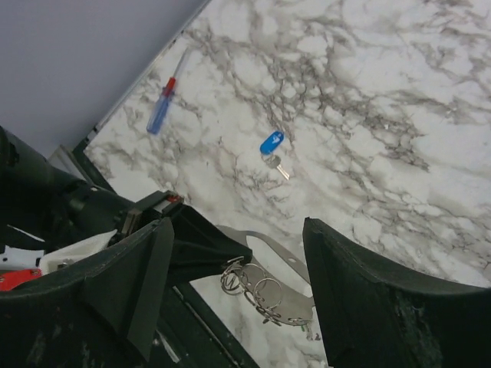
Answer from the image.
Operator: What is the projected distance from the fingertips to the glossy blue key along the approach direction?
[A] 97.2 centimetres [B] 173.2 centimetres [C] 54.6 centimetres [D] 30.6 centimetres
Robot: D
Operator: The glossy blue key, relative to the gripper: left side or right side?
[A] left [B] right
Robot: B
